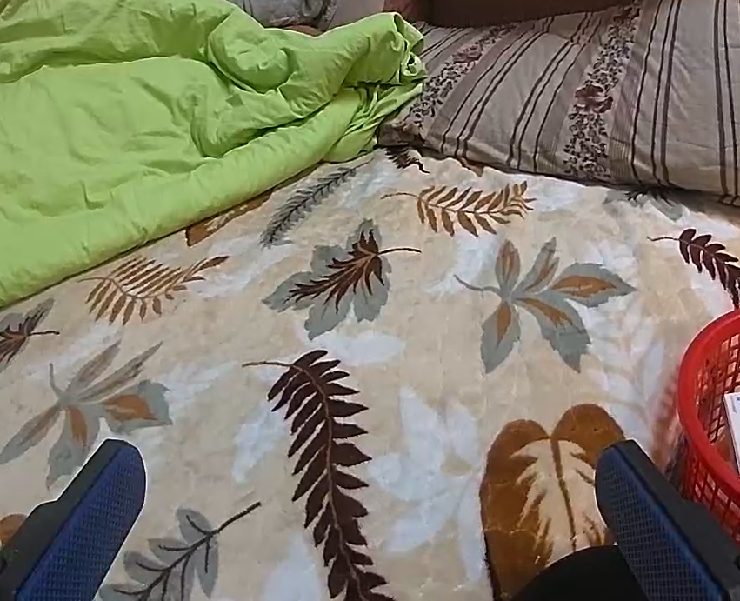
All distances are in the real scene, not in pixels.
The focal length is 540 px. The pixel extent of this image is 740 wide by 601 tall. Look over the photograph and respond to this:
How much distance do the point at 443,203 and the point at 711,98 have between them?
13.03 inches

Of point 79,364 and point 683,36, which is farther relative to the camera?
point 683,36

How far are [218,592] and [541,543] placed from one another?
0.553 feet

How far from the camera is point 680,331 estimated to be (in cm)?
35.7

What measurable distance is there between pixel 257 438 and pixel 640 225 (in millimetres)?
390

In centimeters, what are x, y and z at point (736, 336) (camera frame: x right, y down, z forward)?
(27.3, 2.8, 33.1)

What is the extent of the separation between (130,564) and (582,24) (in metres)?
0.875

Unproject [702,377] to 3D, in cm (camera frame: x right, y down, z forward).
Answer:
(22.7, 5.3, 31.3)

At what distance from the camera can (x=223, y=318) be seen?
1.506 feet

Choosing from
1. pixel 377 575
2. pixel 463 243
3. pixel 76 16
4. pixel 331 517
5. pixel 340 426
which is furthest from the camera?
pixel 76 16

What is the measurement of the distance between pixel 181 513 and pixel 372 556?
0.375ft

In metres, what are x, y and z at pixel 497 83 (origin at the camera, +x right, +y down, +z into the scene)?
(0.183, -0.310, 0.705)

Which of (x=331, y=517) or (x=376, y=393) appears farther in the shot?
(x=376, y=393)

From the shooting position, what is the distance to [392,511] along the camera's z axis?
270mm

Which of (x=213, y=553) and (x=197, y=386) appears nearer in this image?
(x=213, y=553)

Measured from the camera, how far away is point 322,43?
693 millimetres

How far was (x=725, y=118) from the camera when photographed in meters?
0.448

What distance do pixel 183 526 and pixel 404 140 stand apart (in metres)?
0.622

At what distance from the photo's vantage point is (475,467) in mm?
288

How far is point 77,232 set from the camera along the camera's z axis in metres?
0.579

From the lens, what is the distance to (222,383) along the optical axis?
0.384 meters

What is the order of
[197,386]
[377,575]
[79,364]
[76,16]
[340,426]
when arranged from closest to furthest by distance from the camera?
[377,575] → [340,426] → [197,386] → [79,364] → [76,16]

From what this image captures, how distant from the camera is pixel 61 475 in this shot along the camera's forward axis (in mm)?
315
